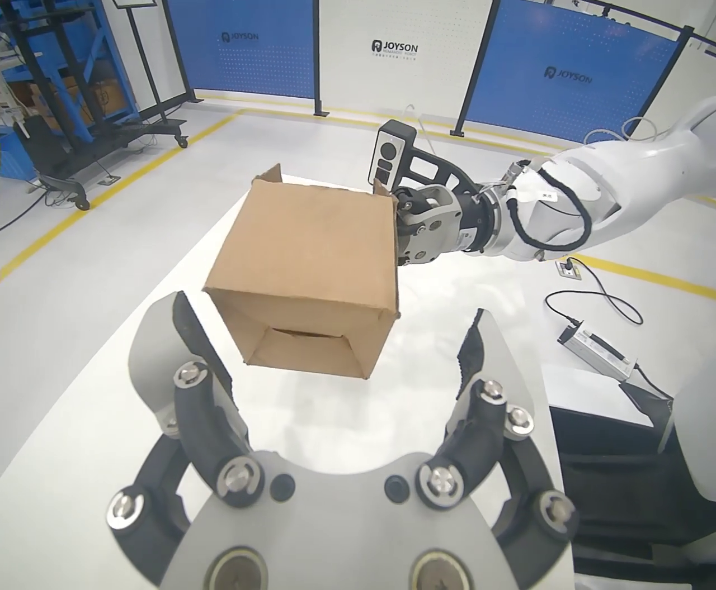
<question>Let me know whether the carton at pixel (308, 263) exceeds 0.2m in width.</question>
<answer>No</answer>
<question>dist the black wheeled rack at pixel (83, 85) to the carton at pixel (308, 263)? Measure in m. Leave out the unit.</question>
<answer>2.840</answer>
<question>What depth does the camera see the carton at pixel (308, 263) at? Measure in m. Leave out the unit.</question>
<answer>0.116</answer>
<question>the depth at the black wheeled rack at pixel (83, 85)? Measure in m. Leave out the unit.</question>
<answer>1.679</answer>
